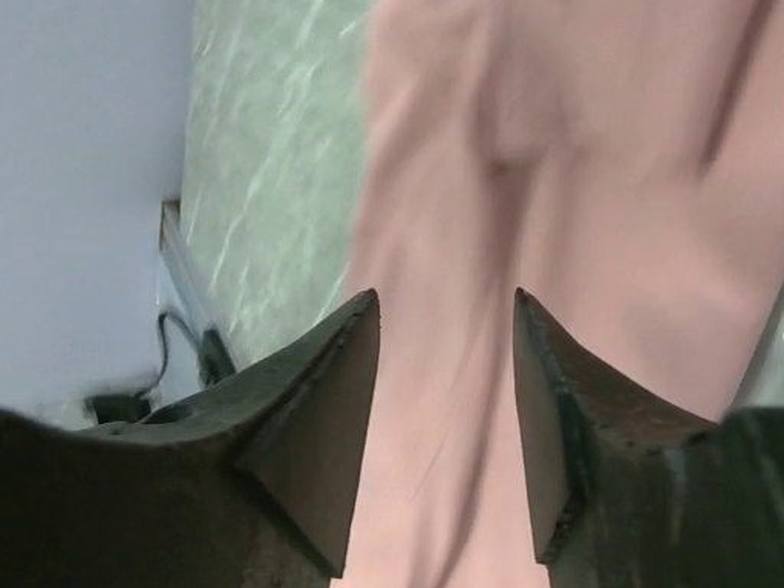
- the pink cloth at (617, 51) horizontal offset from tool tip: 0.054 m to the right
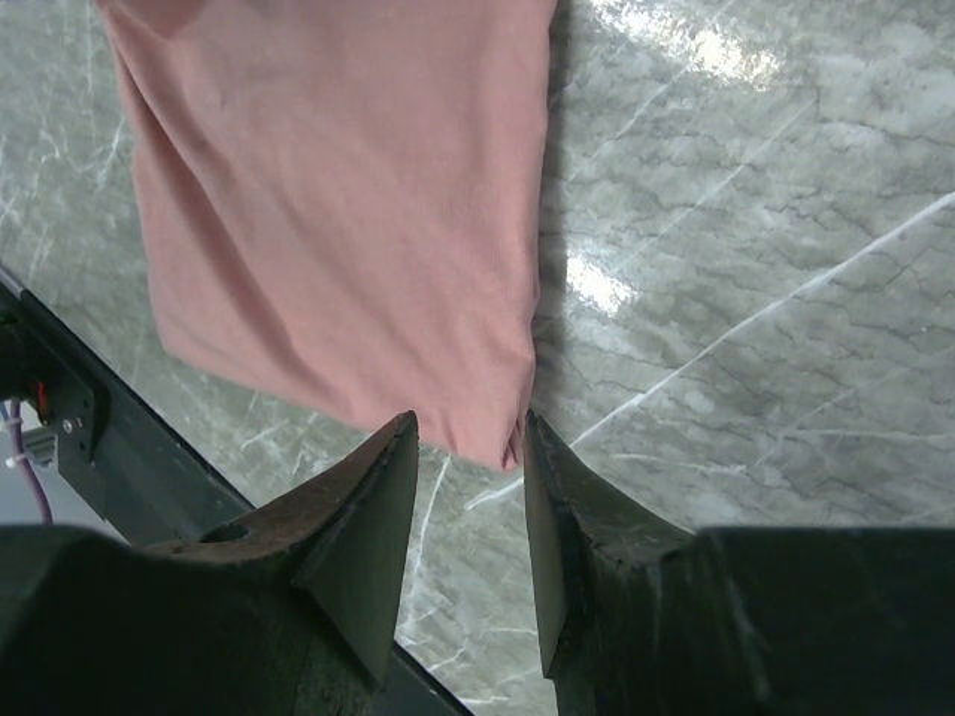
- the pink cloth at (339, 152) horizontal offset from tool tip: 0.056 m to the left
